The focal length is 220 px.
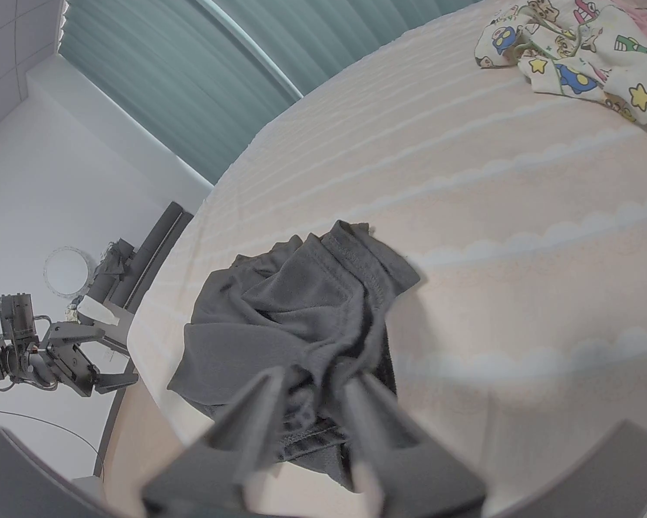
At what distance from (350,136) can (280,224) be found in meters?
0.20

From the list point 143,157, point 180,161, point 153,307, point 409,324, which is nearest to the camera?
point 409,324

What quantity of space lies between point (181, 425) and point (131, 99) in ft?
9.09

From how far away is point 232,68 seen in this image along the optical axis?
125.4 cm

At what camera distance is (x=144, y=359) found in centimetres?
42.3

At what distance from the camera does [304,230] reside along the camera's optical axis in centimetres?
29.0

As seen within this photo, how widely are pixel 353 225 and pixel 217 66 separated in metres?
1.93

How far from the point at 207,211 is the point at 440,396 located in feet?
3.06

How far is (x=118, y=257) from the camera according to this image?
1582 millimetres

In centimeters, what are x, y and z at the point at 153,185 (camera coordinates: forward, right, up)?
(185.8, -172.6, 74.6)

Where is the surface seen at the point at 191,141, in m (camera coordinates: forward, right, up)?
(1.888, -1.324, 1.195)

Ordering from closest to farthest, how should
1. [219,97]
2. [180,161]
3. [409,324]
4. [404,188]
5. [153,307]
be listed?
[409,324] → [404,188] → [153,307] → [219,97] → [180,161]

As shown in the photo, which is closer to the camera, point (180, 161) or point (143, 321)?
point (143, 321)

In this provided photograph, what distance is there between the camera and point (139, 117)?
1.64 m

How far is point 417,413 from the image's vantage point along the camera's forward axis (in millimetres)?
111

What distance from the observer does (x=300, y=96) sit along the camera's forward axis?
4.573 feet

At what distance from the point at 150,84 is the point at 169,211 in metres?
1.27

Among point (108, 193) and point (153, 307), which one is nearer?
point (153, 307)

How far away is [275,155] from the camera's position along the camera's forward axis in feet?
2.04

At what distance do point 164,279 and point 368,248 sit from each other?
0.79 m

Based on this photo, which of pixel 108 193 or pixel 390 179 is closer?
pixel 390 179

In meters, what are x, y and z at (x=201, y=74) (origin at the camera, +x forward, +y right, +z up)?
(1.301, -0.941, 1.459)

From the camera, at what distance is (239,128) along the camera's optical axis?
1742 mm
